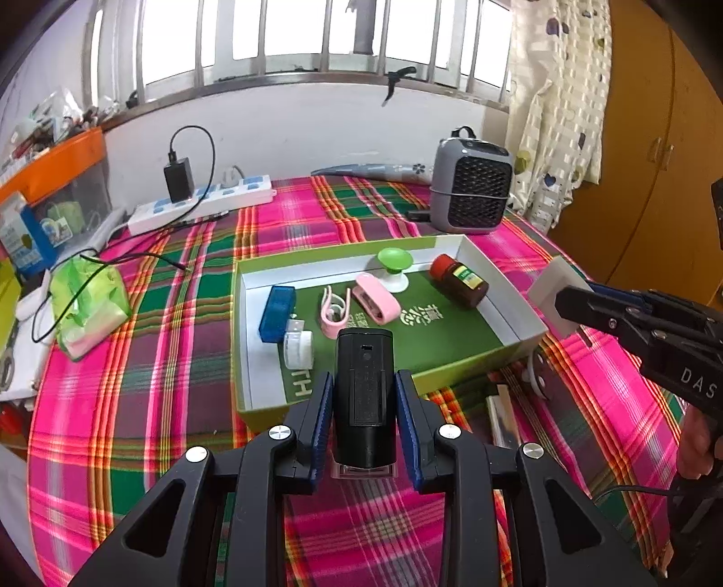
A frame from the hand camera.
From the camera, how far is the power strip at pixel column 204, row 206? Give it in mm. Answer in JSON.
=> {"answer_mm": 359}
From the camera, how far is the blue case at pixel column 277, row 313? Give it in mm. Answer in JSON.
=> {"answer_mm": 214}
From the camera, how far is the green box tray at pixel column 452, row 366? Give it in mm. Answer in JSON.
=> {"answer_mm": 169}
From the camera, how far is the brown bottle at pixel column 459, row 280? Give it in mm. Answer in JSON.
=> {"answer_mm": 243}
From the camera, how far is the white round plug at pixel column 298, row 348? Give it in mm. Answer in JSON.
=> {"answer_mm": 182}
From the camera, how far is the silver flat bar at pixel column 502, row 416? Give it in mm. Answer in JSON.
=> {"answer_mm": 170}
